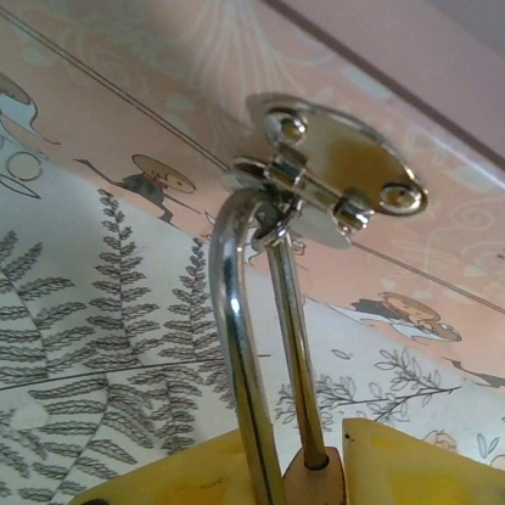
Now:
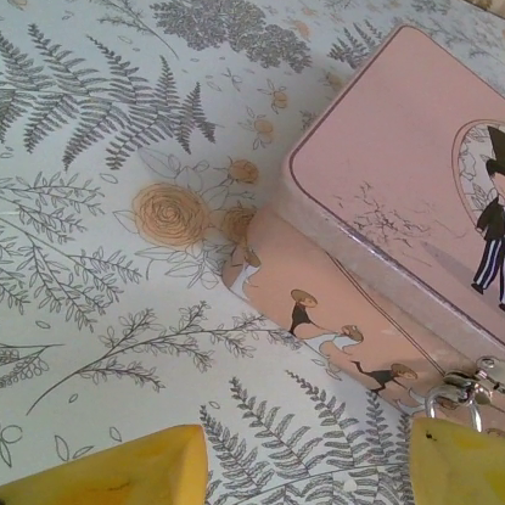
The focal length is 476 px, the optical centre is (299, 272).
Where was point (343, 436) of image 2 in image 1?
[26, 316]
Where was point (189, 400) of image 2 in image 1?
out of view
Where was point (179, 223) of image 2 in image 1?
out of view
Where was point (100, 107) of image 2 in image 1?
out of view
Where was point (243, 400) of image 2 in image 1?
out of view
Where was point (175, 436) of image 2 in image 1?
on the gripper
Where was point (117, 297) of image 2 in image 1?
out of view
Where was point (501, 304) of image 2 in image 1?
out of view
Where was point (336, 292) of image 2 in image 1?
out of view
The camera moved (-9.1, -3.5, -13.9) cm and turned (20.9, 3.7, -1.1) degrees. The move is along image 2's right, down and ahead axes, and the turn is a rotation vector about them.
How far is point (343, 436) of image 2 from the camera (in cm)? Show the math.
In image 1: (26, 316)
Lens distortion: small
Corrected for the turn = (26, 316) rotated by (-20.9, -3.7, 1.1) degrees = (-53, 506)
Parallax in x = -53 - 343 = -396 px
Pixels from centre = -53 - 299 = -352 px
Depth = (focal length * move right - pixels from centre * move ahead) / parallax = (476 * (-9.1) - (-352) * (-13.9)) / (-396) = (-4331.6 - 4892.8) / (-396) = -9224.4 / (-396) = 23.3 cm
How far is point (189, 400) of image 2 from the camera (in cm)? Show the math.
In image 1: out of view, so can't triangulate
Depth ~ 20.8 cm
